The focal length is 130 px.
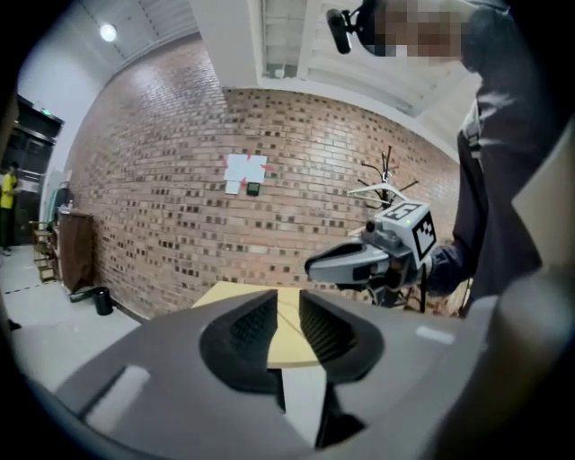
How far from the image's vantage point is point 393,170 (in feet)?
3.275

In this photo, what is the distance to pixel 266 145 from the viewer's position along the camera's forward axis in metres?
0.909

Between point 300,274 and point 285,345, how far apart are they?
21.39 inches

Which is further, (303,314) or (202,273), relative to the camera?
(202,273)

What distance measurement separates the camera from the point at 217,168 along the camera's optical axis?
34.51 inches

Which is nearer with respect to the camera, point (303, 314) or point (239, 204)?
point (303, 314)

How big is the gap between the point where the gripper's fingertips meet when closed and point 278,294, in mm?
779

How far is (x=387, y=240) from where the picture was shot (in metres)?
0.154

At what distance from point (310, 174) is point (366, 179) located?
0.467 metres

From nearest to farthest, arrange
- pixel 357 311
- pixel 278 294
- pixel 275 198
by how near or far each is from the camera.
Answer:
pixel 357 311, pixel 278 294, pixel 275 198

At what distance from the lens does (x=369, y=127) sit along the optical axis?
0.987 metres

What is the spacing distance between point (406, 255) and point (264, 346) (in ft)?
0.587

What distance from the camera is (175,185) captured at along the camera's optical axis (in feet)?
2.768

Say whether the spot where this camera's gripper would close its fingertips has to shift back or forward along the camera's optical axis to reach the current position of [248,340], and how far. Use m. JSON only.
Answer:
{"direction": "back", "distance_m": 0.037}

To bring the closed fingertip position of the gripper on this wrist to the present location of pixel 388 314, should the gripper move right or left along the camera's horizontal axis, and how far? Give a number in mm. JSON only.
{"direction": "right", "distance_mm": 44}

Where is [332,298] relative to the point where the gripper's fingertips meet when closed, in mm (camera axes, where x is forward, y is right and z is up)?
(-17, 25, -1)

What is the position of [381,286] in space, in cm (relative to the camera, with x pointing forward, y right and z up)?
(16.0, 12.9, -8.4)

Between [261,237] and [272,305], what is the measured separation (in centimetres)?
81.4

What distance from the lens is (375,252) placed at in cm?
15.4

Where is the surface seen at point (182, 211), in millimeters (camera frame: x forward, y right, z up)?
(848, -793, 113)

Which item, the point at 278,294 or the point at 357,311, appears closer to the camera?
the point at 357,311

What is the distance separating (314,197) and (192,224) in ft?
2.958

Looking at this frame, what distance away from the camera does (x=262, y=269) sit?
0.896 metres

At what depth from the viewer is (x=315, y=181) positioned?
937 mm

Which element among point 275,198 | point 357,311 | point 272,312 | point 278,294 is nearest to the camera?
point 357,311

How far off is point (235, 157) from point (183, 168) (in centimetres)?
44.0

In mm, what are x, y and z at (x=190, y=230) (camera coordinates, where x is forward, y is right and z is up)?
(852, -715, -26)
